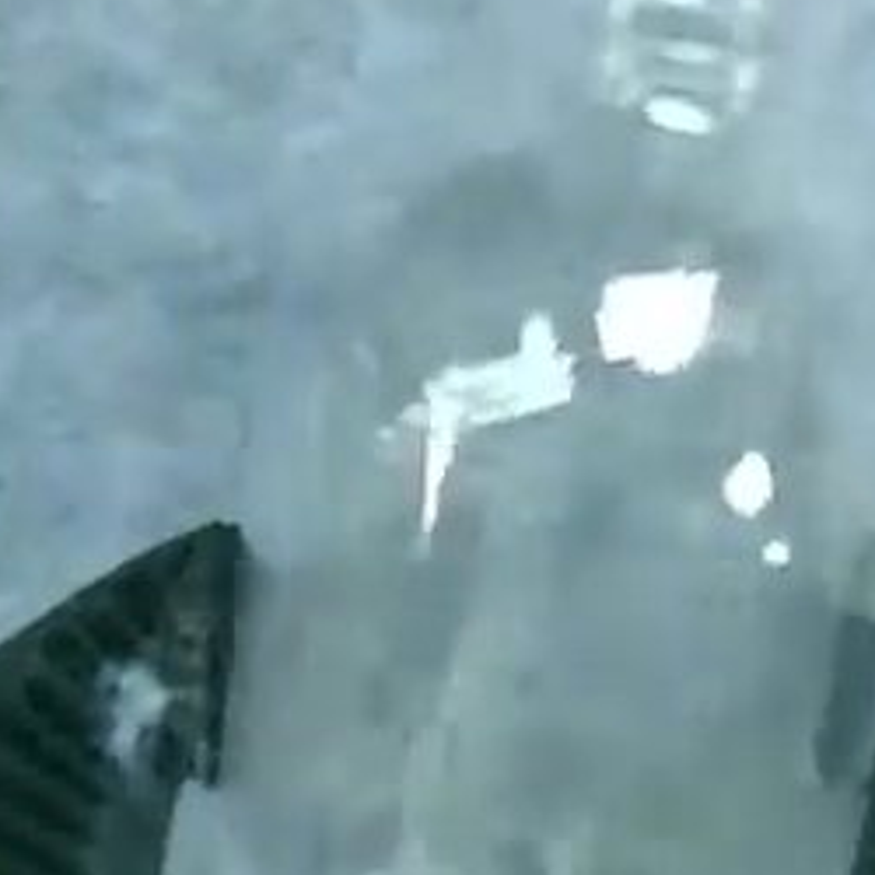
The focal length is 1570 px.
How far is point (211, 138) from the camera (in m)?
0.107
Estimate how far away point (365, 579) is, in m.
0.123
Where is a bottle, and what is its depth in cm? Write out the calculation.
Position in the image: (575, 638)
Endpoints: (261, 437), (851, 478)
Span in pixels = sqrt((851 - 261)^2 + (478 - 437)^2) = 591 px
Real span: about 4.4 cm
Depth = focal length * real span / span in pixels = 1570 * 4.4 / 591 = 11.7 cm
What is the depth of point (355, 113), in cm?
10.6
